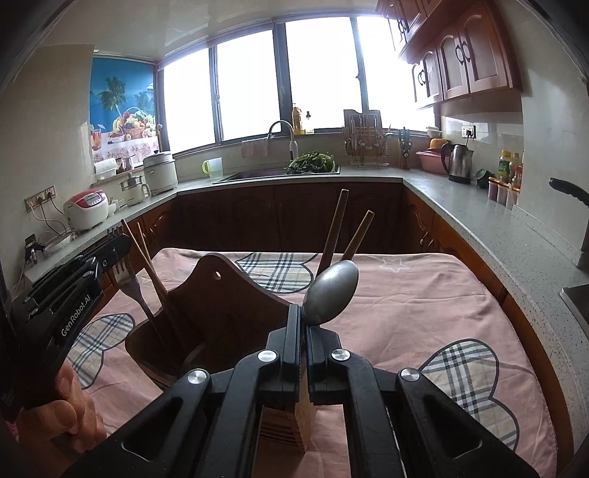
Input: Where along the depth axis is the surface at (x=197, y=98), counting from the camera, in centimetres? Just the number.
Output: 169.2
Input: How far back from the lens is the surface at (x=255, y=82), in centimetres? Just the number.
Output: 158.1
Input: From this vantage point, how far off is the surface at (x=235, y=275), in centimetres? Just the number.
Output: 15.1
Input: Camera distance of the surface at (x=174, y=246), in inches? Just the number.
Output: 54.4
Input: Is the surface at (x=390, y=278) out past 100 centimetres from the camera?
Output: no
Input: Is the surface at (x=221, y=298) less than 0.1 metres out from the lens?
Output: no
